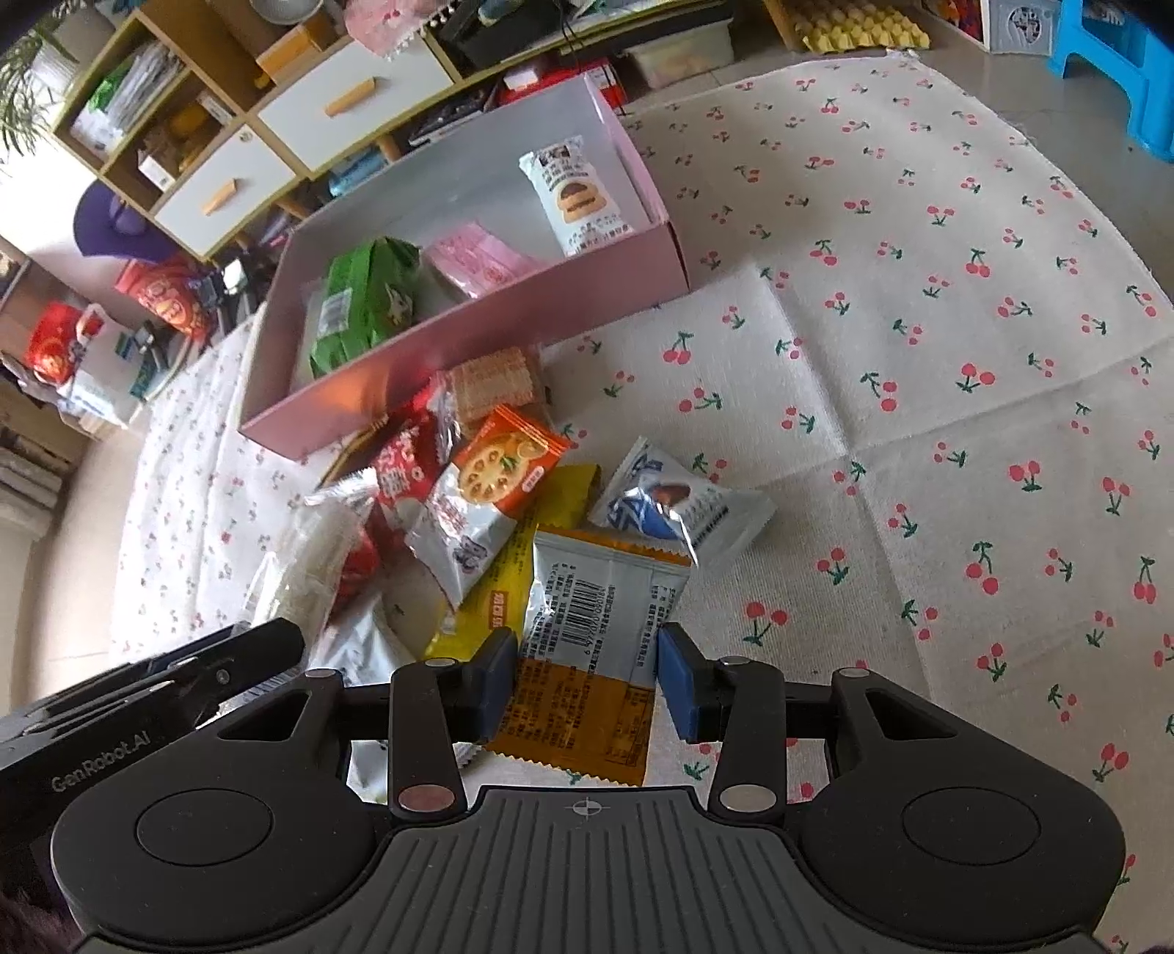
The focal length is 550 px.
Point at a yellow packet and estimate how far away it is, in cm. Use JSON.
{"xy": [601, 594], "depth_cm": 12.8}
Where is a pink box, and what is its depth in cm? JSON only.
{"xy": [462, 177], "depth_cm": 33.9}
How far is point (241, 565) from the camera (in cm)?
29.2
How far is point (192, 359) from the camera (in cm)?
124.8
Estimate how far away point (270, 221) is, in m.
1.02
